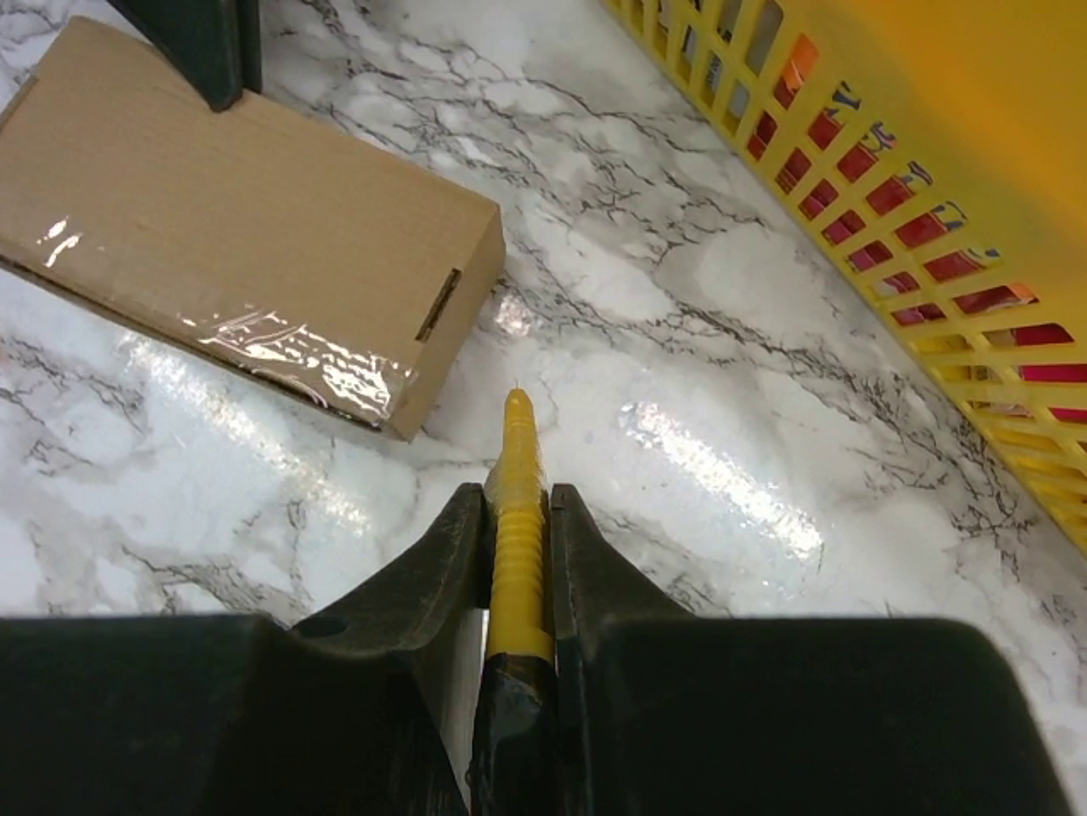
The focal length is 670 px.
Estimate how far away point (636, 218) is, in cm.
29.6
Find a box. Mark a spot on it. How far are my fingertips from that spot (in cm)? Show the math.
Where the fingertips would meet: pixel (520, 500), depth ≈ 14.9 cm
Box: pixel (250, 237), depth ≈ 24.0 cm
Ahead = object depth - fingertip depth = 24.0 - 14.9 = 9.1 cm
Right of the fingertips ≈ -10.1 cm
Down from the fingertips ≈ -8.3 cm
Straight-line distance = sqrt(ahead^2 + right^2 + down^2) = sqrt(9.1^2 + (-10.1)^2 + (-8.3)^2) = 15.9 cm
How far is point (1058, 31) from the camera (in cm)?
12.2
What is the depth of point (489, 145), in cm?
29.8
